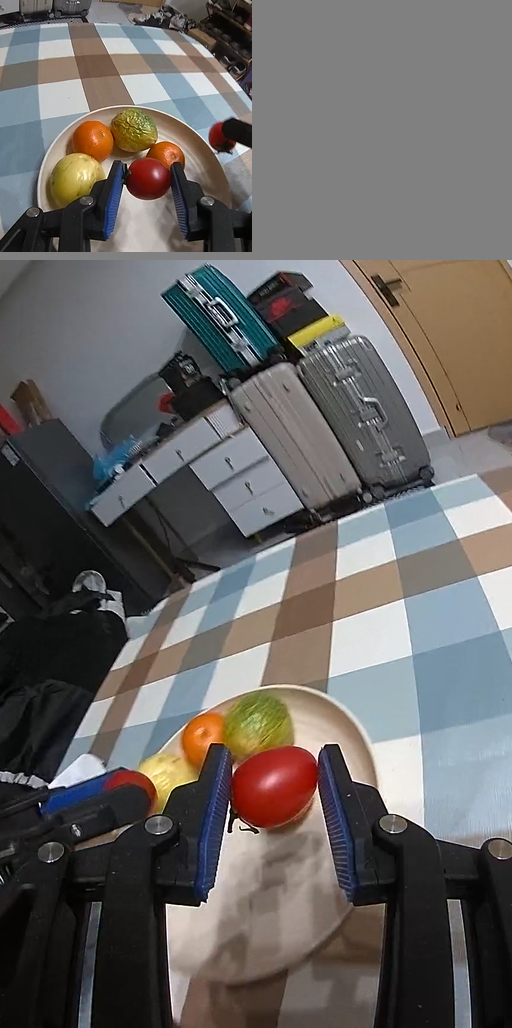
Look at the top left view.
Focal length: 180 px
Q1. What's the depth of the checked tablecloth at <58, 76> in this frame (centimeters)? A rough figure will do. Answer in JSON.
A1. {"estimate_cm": 29}

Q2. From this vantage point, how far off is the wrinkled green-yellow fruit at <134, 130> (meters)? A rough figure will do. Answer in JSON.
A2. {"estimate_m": 0.21}

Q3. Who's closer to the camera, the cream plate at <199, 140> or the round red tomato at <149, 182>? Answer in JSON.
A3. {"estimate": "round red tomato"}

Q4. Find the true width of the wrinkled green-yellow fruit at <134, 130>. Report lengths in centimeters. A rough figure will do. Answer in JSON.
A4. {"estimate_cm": 5}

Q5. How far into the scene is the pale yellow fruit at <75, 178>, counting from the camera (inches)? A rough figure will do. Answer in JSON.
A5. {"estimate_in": 6}

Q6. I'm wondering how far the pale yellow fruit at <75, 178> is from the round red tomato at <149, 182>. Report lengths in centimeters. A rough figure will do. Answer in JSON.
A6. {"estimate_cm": 7}

